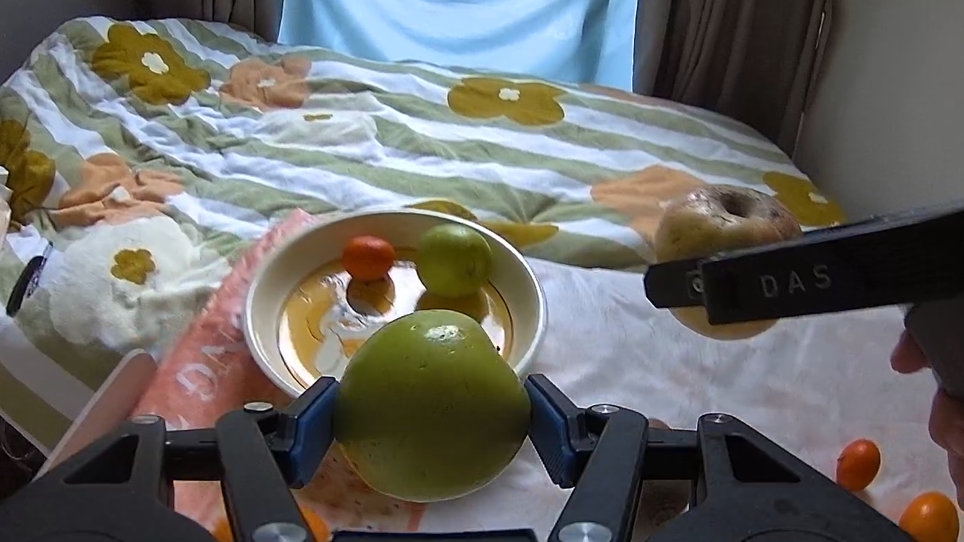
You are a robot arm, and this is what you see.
Pushed sideways the long way to the frame's border, which border does the yellowish apple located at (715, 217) hit, right or left? Answer in JSON.
Answer: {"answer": "left"}
If this image were split down the middle into two tiles, which tile would hold the yellowish apple, right or left? Answer in JSON.
Answer: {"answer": "right"}
If both were the same real size, which would look smaller in the photo: the yellowish apple or the orange located at (367, 255)? Answer in JSON.
Answer: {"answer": "the orange"}
Which would a tape measure from the camera show a bigger reading for, the orange located at (367, 255) or the yellowish apple? Answer in JSON.
Answer: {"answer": "the orange"}
